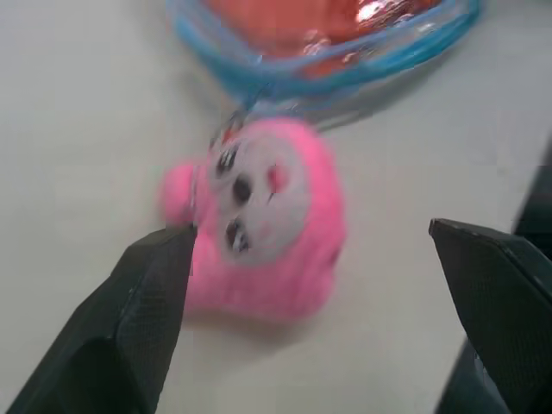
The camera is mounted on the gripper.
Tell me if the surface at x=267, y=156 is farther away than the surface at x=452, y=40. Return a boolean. False
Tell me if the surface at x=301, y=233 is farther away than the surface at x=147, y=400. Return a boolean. True
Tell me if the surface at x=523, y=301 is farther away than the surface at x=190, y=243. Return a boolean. False
